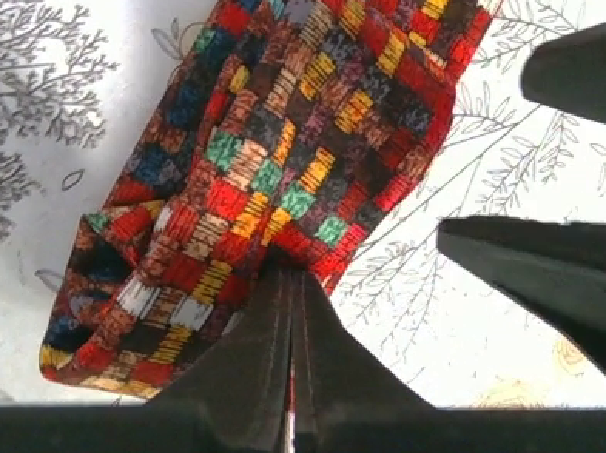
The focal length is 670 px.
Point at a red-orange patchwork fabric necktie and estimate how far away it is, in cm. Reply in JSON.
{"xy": [290, 142], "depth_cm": 12.5}
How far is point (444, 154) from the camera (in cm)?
18.7
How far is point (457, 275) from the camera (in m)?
0.199
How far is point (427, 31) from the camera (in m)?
0.162
